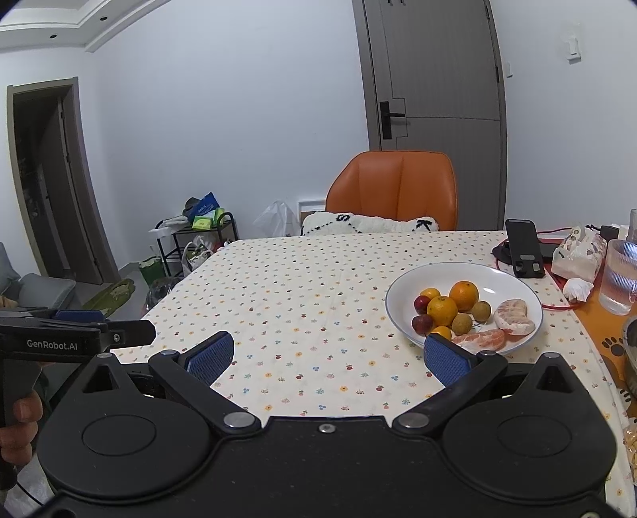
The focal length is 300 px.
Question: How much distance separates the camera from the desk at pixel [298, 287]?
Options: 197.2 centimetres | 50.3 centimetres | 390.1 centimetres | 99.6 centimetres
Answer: 50.3 centimetres

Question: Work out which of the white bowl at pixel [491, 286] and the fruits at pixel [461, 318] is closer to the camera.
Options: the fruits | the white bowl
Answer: the fruits

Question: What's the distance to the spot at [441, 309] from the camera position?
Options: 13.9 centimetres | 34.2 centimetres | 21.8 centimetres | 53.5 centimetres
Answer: 34.2 centimetres

